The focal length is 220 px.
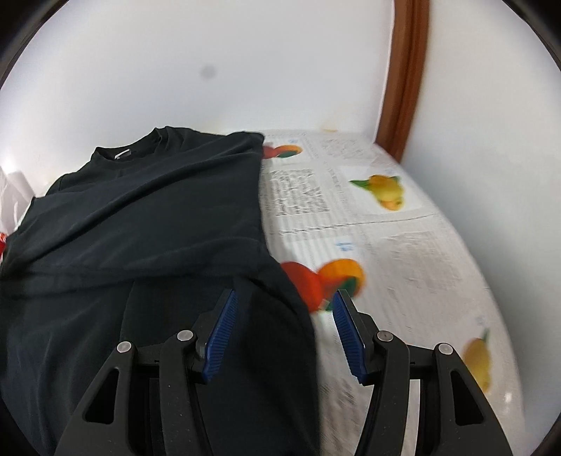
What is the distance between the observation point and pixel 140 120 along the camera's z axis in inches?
12.57

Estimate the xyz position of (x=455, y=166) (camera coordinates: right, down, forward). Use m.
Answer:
(0.322, -0.137, 0.293)

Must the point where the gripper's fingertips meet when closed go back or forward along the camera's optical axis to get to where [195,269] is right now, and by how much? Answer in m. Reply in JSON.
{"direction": "forward", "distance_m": 0.032}

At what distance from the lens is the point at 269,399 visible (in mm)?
101

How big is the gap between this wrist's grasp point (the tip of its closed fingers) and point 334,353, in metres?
0.061

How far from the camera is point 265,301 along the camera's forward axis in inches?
5.92

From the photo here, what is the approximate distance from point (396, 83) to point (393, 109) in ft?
0.209

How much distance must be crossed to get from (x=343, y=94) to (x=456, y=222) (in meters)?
0.343

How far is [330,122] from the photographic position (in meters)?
0.414

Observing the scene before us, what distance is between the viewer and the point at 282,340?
5.16 inches

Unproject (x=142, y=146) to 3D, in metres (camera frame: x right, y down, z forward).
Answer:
(-0.273, -0.183, 0.332)

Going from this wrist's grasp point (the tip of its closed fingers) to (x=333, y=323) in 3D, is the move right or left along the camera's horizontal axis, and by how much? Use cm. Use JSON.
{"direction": "right", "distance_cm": 3.9}

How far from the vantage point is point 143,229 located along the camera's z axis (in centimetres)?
18.7

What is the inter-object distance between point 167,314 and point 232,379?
2.63 inches

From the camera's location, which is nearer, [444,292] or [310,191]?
[444,292]

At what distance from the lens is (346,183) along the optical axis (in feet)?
0.911

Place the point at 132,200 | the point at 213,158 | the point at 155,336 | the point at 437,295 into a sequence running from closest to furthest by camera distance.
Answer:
the point at 155,336
the point at 437,295
the point at 132,200
the point at 213,158

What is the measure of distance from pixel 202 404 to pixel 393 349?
4.34 inches

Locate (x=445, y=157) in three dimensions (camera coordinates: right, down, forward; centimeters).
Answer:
(31.6, -16.1, 31.1)

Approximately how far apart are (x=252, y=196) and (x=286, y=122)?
27.2cm

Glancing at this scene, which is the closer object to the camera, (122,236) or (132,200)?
(122,236)

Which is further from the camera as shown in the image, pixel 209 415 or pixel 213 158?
pixel 213 158

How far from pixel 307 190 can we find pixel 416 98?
1.170ft

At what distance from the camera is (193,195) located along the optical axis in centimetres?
21.4

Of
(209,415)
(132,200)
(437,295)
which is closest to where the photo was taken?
(209,415)

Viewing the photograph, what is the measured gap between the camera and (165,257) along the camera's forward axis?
0.536ft

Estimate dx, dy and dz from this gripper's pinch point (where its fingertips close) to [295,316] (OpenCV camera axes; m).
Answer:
(0.007, 0.016, 0.014)
